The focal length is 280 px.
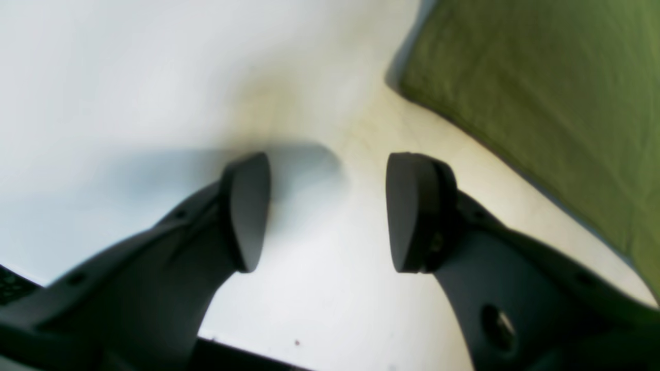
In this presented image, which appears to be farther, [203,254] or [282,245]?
[282,245]

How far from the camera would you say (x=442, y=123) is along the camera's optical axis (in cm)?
14.7

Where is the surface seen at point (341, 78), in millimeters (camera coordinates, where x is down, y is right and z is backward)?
(-51, 3, -129)

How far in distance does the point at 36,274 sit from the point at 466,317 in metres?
0.15

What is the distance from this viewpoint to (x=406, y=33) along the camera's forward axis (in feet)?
0.45

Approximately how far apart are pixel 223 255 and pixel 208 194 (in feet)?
0.06

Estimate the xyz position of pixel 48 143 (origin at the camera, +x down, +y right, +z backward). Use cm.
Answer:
(-1.6, -10.3, -9.8)

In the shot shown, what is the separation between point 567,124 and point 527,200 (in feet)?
0.19

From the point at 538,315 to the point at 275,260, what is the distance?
0.10m

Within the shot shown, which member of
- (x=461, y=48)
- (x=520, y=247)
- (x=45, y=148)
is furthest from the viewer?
(x=461, y=48)

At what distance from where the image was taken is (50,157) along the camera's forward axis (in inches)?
3.89

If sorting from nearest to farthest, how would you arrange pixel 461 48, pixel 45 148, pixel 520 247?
1. pixel 520 247
2. pixel 45 148
3. pixel 461 48

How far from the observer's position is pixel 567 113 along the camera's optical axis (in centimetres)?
17.7

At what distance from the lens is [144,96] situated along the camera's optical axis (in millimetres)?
106

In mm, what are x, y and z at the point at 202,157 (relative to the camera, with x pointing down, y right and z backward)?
(-13, -54, -113)

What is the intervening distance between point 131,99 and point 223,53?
3.9cm

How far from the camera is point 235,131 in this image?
117 mm

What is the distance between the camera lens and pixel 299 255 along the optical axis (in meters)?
0.13

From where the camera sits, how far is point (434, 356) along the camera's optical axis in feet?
0.49

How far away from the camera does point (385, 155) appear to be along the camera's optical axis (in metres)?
0.14

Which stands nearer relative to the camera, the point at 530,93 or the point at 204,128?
the point at 204,128

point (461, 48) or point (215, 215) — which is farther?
point (461, 48)

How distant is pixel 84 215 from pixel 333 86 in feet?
0.36
